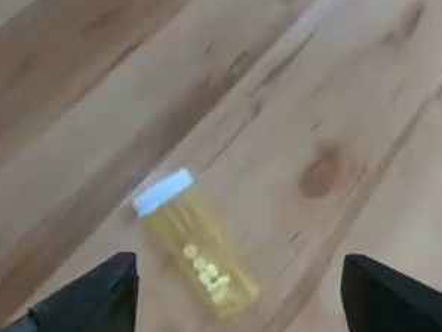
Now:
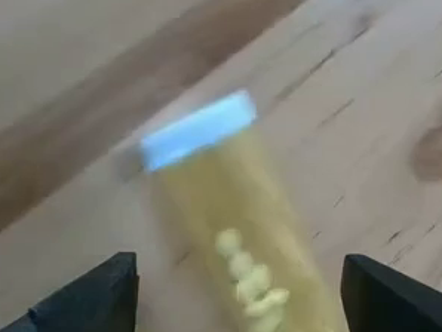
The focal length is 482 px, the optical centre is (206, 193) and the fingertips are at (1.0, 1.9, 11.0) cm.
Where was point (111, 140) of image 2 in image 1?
[114, 205]
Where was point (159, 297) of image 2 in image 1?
[153, 288]
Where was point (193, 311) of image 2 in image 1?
[176, 294]
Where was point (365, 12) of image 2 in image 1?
[257, 101]
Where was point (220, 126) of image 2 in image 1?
[175, 188]
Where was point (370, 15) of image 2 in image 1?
[260, 103]
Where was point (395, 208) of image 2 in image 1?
[293, 217]
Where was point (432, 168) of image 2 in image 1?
[315, 189]
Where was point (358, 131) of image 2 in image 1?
[262, 174]
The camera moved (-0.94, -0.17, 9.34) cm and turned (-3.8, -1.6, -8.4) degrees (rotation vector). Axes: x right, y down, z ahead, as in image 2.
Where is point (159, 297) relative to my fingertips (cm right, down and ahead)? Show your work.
Match in image 1: (153, 288)
Lens distortion: small
With the camera's turn undone = (153, 288) rotated by (3.8, 1.6, 8.4) degrees = (156, 247)
Shift in y = 247 − 297 = -50 px
Pixels from centre = 247 − 193 = 54 px
Depth = (focal length × move down − pixels from centre × move ahead) ÷ shift = (482 × (-0.17) − 54 × 9.34) ÷ (-50) = (-81.94 − 504.36) ÷ (-50) = -586.3 ÷ (-50) = 11.7 cm
Right of the camera = (x − centre x) × depth ÷ focal length = (159 − 206) × 11.7 ÷ 482 = -1.1 cm
Down from the camera = (y − centre y) × depth ÷ focal length = (297 − 193) × 11.7 ÷ 482 = 2.5 cm
Offset = (right, down, depth) − fingertips = (-1.1, 2.5, 11.7) − (1.0, 1.9, 11.0) = (-2.1, 0.6, 0.7) cm
Between the fingers? maybe
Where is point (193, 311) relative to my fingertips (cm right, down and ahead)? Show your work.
Match in image 1: (176, 294)
Lens distortion: small
With the camera's turn undone = (176, 294) rotated by (3.8, 1.6, 8.4) degrees = (178, 257)
Shift in y = 257 − 311 = -54 px
Pixels from centre = 257 − 193 = 64 px
Depth = (focal length × move down − pixels from centre × move ahead) ÷ shift = (482 × (-0.17) − 64 × 9.34) ÷ (-54) = (-81.94 − 597.76) ÷ (-54) = -679.7 ÷ (-54) = 12.6 cm
Right of the camera = (x − centre x) × depth ÷ focal length = (193 − 206) × 12.6 ÷ 482 = -0.3 cm
Down from the camera = (y − centre y) × depth ÷ focal length = (311 − 193) × 12.6 ÷ 482 = 3.1 cm
Offset = (right, down, depth) − fingertips = (-0.3, 3.1, 12.6) − (1.0, 1.9, 11.0) = (-1.3, 1.2, 1.6) cm
Between the fingers? maybe
